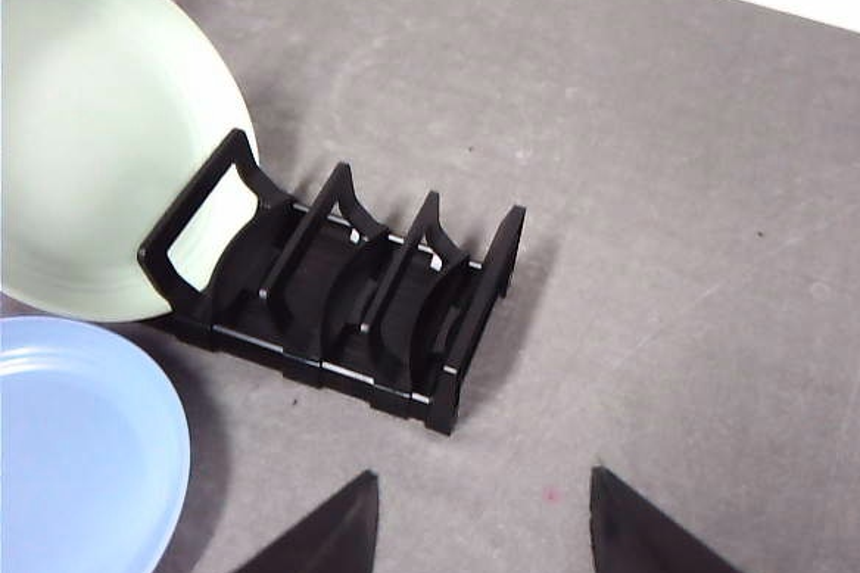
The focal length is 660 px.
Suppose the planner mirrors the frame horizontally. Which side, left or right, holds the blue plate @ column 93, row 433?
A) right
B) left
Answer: A) right
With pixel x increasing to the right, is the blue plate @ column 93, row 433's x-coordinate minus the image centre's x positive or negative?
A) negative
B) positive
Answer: A) negative
